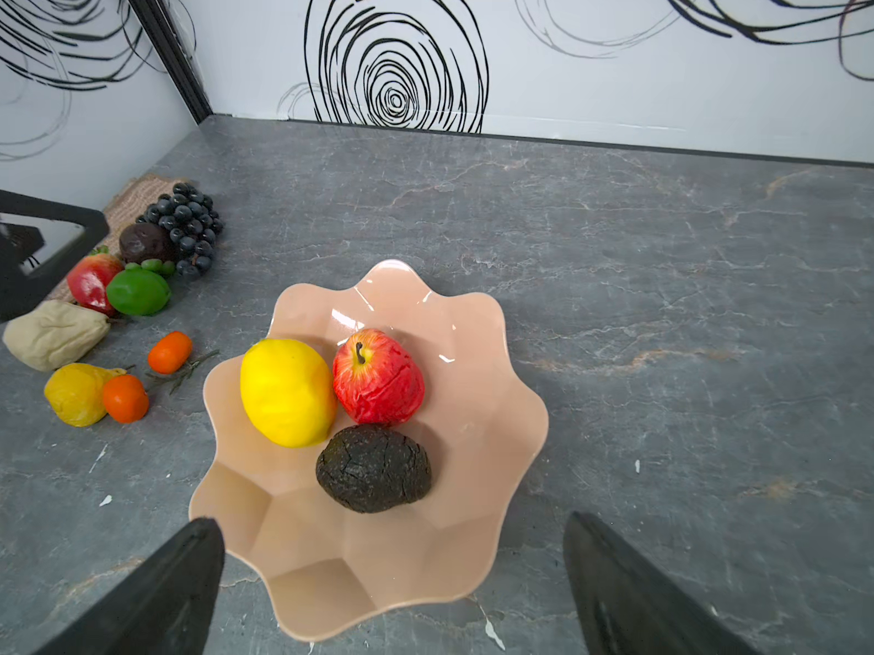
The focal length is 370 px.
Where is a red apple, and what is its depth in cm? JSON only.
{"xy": [377, 377], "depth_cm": 26.9}
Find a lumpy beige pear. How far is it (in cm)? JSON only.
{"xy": [55, 334], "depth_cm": 38.7}
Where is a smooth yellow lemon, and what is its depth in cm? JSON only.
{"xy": [288, 392], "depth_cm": 26.6}
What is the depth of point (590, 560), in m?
0.08
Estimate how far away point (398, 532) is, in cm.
25.3
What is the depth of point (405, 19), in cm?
52.1
